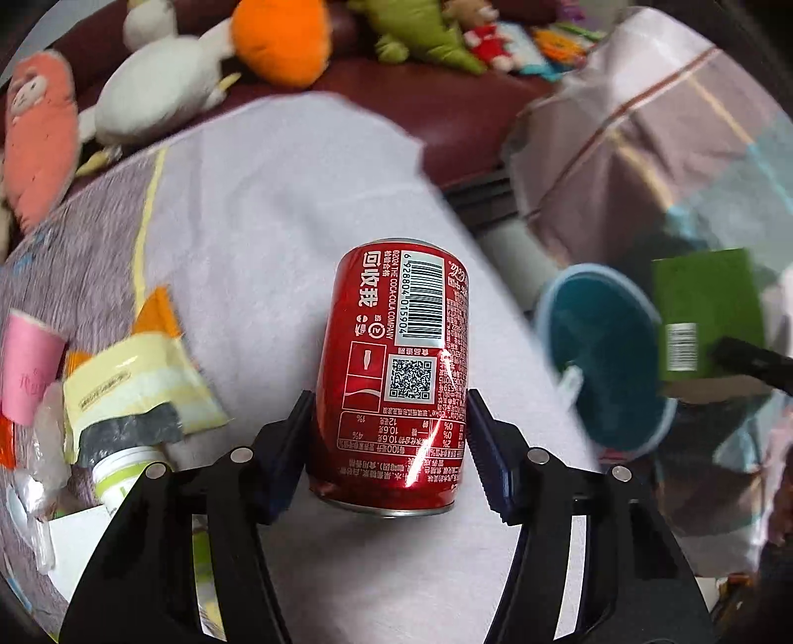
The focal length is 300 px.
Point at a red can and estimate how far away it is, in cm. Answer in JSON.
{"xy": [389, 441], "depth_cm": 8.2}
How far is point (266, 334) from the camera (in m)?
0.175
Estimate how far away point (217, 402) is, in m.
0.152
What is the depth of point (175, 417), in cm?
12.5
